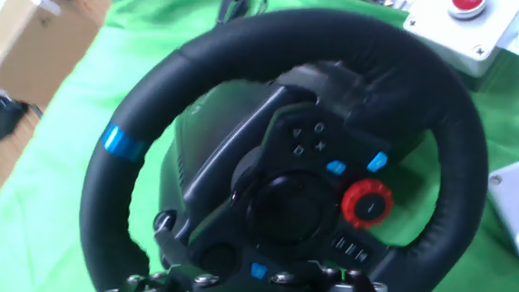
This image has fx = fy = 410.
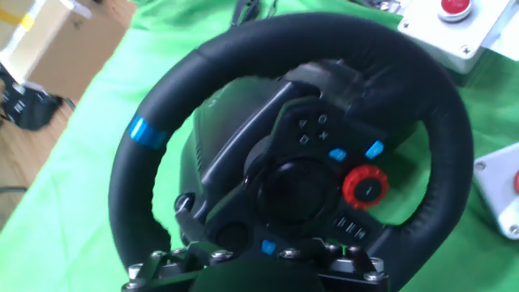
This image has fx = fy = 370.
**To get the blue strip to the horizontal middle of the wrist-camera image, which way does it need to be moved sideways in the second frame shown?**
Right.

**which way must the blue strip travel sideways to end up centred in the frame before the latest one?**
Right.

